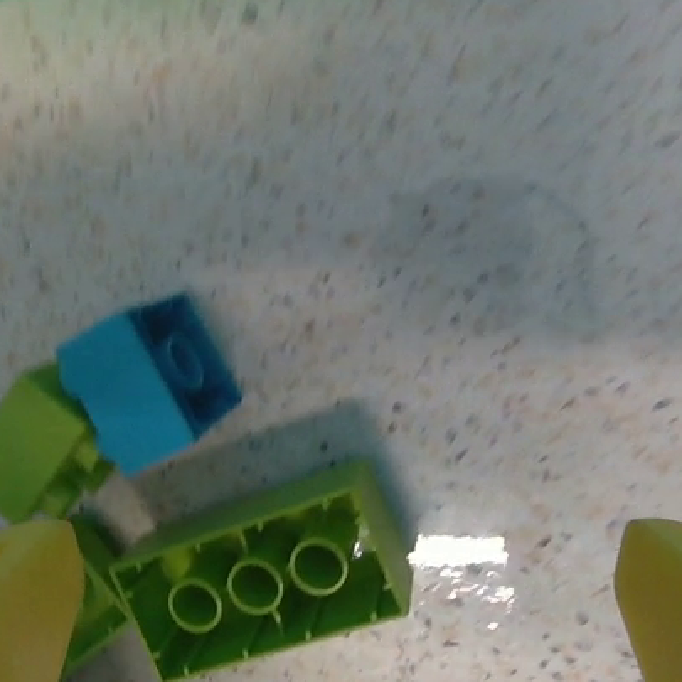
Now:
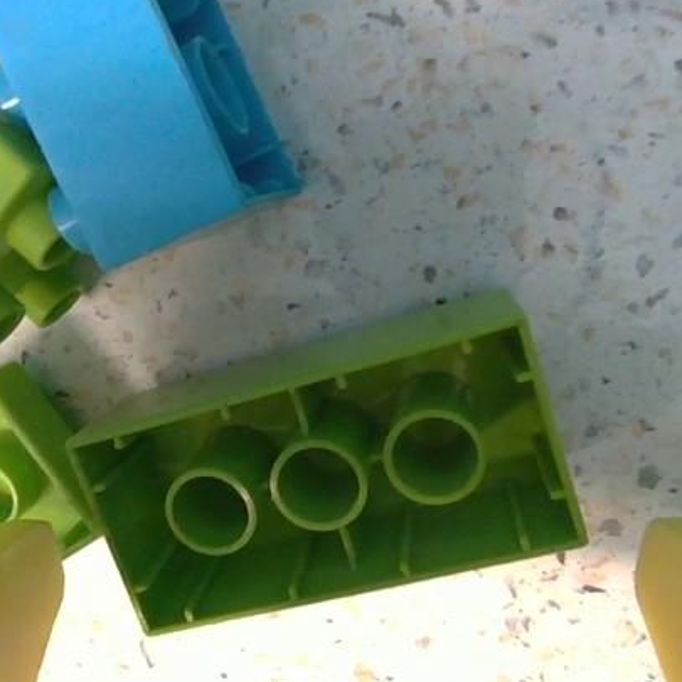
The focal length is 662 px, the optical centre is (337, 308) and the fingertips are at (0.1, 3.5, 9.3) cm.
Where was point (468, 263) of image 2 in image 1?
[346, 439]
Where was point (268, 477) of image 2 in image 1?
[226, 583]
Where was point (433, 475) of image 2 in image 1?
[322, 576]
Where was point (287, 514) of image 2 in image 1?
[238, 605]
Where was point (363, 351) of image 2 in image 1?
[273, 506]
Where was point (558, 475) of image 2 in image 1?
[384, 575]
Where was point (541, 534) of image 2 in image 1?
[383, 609]
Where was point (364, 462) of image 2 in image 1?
[282, 571]
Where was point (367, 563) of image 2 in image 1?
[289, 632]
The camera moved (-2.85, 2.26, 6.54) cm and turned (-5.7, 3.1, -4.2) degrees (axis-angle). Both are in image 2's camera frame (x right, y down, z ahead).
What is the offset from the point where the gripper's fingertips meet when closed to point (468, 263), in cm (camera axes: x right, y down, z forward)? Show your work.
In image 1: (346, 439)
Lens distortion: small
Corrected for the turn = (346, 439) rotated by (5.7, -3.1, 4.2) degrees = (303, 371)
Parallax in x = 303 - 468 = -165 px
Pixels from centre = 303 - 337 = -34 px
Depth = (focal length * move right - pixels from centre * move ahead) / parallax = (662 * (-2.85) - (-34) * 6.54) / (-165) = (-1886.7 - (-222.36)) / (-165) = -1664.34 / (-165) = 10.1 cm
Right of the camera = (x - centre x) * depth / focal length = (468 - 337) * 10.1 / 662 = 2.0 cm
Down from the camera = (y - centre y) * depth / focal length = (263 - 308) * 10.1 / 662 = -0.7 cm
Offset = (right, down, depth) - fingertips = (2.0, -0.7, 10.1) - (0.1, 3.5, 9.3) = (1.9, -4.2, 0.8) cm
Between the fingers? no
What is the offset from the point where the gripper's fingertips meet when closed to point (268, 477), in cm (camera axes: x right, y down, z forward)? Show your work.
In image 1: (226, 583)
Lens distortion: small
Corrected for the turn = (226, 583) rotated by (5.7, -3.1, 4.2) degrees = (176, 501)
Parallax in x = 176 - 268 = -92 px
Pixels from centre = 176 - 337 = -161 px
Depth = (focal length * move right - pixels from centre * move ahead) / parallax = (662 * (-2.85) - (-161) * 6.54) / (-92) = (-1886.7 - (-1052.94)) / (-92) = -833.76 / (-92) = 9.1 cm
Right of the camera = (x - centre x) * depth / focal length = (268 - 337) * 9.1 / 662 = -0.9 cm
Down from the camera = (y - centre y) * depth / focal length = (477 - 308) * 9.1 / 662 = 2.3 cm
Offset = (right, down, depth) - fingertips = (-0.9, 2.3, 9.1) - (0.1, 3.5, 9.3) = (-1.0, -1.2, -0.2) cm
Between the fingers? maybe
